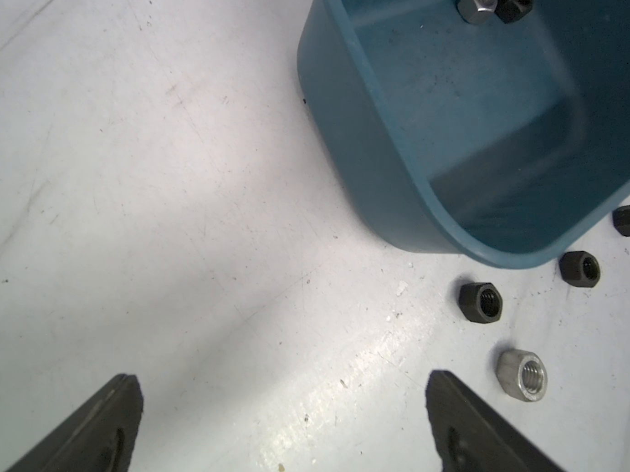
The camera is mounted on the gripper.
**Question:** Reading the picture as a north-up map, is the silver nut at (x=522, y=375) further south than the black nut at (x=580, y=267)?
[A] yes [B] no
**Answer:** A

**Question:** To set a sponge in the same half of the image as the black nut at (x=580, y=267), should the robot put it in the left or right half?
[A] right [B] left
**Answer:** A

**Question:** Is the dark teal storage box at (x=494, y=130) more or less of a hazard to an arm working on the right side of the view than to one on the left?
[A] more [B] less
**Answer:** A

